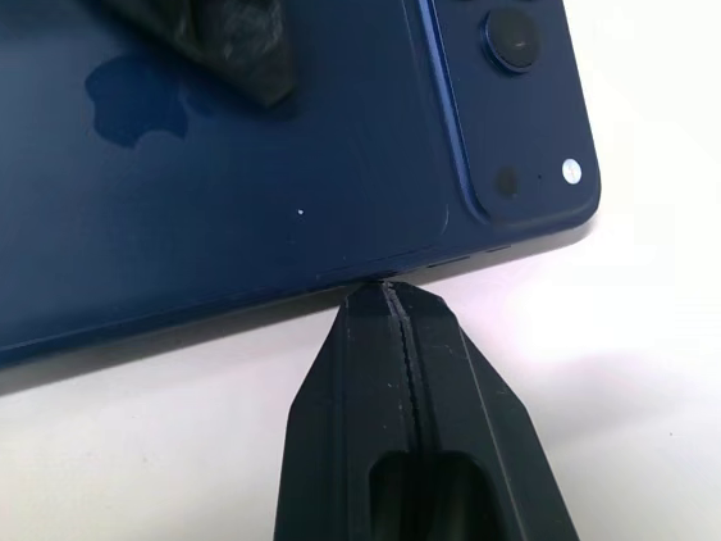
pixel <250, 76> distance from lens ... 84 millimetres
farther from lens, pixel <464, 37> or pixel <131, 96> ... Pixel <464, 37>
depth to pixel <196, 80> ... 84 millimetres
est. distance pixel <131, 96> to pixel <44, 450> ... 60 millimetres
